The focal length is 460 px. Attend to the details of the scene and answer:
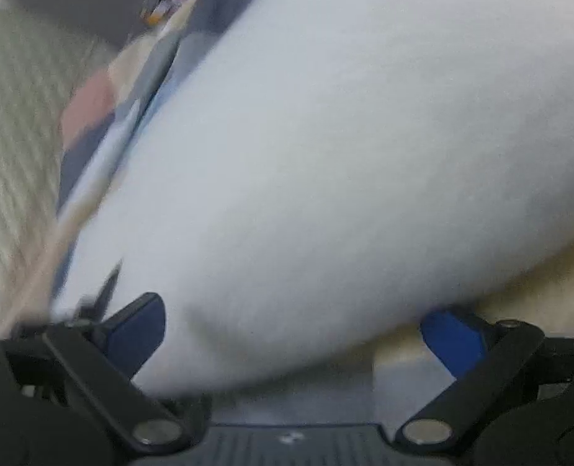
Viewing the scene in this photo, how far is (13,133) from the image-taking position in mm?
984

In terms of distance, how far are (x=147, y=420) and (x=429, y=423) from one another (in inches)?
1.61

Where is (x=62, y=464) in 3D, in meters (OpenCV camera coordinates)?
(-0.028, 0.030, 0.048)

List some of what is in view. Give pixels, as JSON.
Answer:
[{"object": "fleece", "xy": [411, 67]}]

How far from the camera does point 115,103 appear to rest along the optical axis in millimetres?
785

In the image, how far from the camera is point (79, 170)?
779 millimetres

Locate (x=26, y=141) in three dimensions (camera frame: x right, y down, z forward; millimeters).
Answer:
(-654, -216, 1000)

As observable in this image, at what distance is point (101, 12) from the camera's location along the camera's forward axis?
1293mm

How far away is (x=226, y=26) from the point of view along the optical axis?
1.876 feet

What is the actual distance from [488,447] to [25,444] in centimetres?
6.2

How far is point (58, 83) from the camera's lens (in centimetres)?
108.9

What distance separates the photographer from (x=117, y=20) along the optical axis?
1.317 m

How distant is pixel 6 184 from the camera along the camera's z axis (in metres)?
0.945
